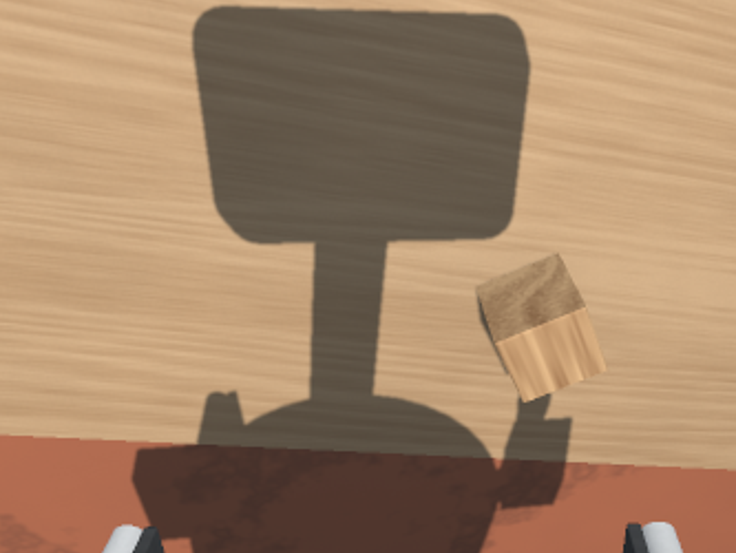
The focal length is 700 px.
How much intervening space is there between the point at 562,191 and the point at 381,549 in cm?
13.4

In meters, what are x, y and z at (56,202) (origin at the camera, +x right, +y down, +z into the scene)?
(-0.061, -0.015, 0.143)

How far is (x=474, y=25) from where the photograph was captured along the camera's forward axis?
0.127 m

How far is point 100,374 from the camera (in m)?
0.171

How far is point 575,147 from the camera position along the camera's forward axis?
0.470 feet

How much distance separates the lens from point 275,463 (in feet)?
0.639

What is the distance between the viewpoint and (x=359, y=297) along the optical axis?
0.163 metres

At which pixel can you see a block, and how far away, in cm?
(542,328), 14.5 cm

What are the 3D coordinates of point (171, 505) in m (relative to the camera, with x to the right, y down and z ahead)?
(-0.054, 0.064, 0.202)

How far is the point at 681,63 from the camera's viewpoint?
13.4 cm

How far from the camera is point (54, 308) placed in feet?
0.520

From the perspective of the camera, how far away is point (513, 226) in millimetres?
154
